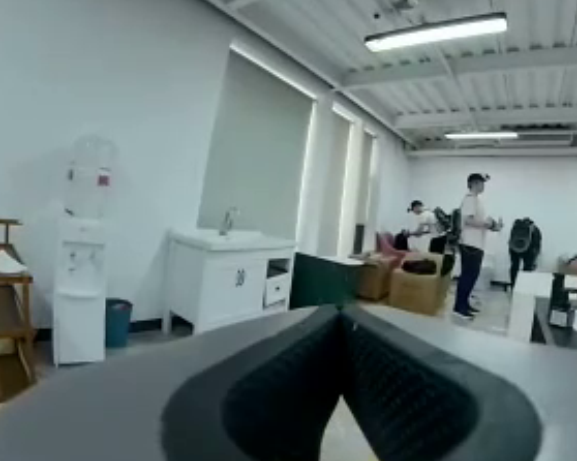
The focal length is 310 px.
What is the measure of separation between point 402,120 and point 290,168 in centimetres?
229.7

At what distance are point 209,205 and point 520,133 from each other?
430.6cm

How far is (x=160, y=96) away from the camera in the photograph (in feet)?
7.015

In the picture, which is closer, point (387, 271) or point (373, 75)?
point (373, 75)

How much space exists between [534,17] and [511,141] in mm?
2856

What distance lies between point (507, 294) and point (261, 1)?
524.8cm

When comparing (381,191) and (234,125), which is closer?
(234,125)

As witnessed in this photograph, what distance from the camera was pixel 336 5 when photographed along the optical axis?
218.5 centimetres

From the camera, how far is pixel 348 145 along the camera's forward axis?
173.66 inches

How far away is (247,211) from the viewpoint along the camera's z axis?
3113mm

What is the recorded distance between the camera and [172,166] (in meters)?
2.331

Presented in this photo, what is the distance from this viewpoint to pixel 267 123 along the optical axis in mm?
3130

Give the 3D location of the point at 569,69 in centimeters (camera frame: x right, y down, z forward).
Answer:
(304.4, -160.4, 226.4)

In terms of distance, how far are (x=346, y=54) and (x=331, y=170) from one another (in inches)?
63.85

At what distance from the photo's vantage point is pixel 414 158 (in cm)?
509.5

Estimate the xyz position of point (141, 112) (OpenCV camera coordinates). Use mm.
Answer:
(-1071, -794, 2059)

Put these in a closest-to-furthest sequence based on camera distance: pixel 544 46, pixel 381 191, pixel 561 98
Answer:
1. pixel 544 46
2. pixel 561 98
3. pixel 381 191

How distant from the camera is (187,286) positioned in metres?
2.246

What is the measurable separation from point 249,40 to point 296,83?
0.812 metres

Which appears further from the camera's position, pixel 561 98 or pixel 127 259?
pixel 561 98

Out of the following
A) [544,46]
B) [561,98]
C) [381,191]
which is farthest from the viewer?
[381,191]

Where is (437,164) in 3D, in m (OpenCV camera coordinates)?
(2.527, -1.059, 4.851)

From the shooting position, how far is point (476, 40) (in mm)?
2253
